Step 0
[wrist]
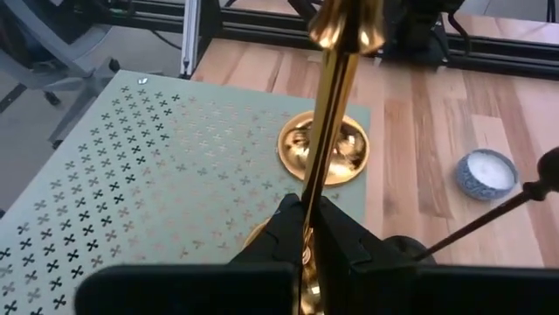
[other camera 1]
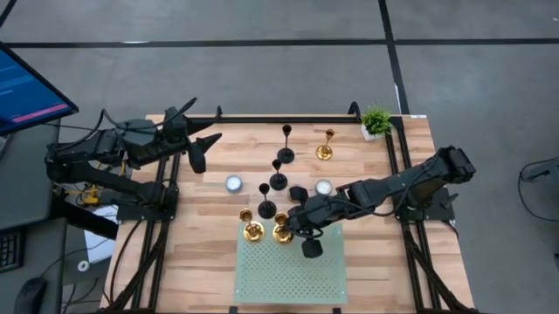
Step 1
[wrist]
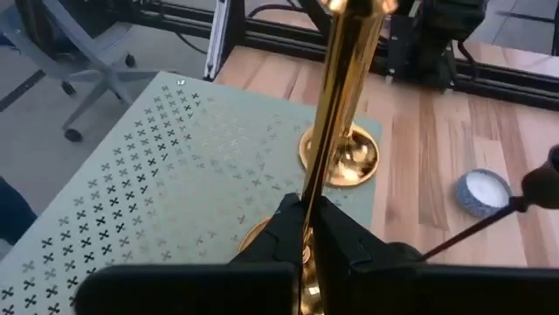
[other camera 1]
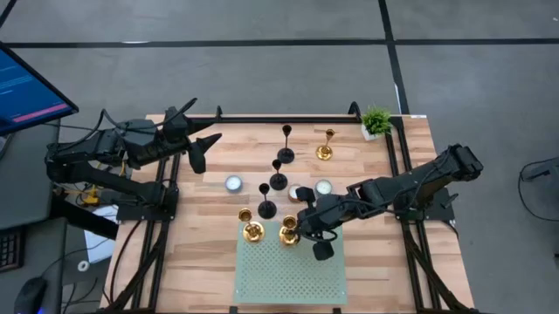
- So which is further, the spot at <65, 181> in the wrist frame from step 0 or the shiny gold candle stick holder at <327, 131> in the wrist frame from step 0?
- the spot at <65, 181> in the wrist frame from step 0
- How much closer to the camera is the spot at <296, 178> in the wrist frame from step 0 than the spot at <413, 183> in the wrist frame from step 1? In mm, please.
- 206 mm
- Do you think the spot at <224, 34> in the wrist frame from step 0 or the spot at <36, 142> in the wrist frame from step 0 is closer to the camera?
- the spot at <224, 34> in the wrist frame from step 0
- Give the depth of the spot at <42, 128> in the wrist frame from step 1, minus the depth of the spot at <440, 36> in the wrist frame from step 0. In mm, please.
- 976 mm
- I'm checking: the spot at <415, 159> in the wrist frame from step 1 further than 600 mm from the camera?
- no
